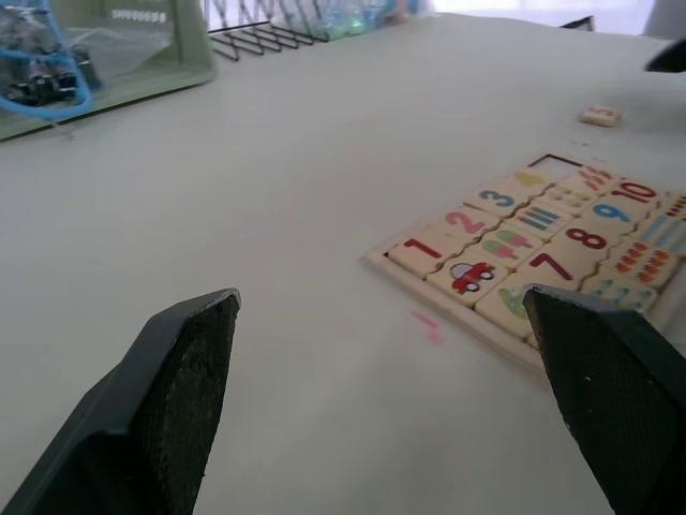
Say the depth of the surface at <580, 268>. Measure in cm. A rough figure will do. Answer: Close to 22 cm.
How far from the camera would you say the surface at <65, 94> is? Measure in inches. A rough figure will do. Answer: 16 in or so.
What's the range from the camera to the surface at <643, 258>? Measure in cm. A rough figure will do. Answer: It's roughly 22 cm from the lens.
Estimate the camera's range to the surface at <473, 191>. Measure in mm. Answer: The camera is 282 mm from the surface at <473, 191>.
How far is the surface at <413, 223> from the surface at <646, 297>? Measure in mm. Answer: I get 123 mm.
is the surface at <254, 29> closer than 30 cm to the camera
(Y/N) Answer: N
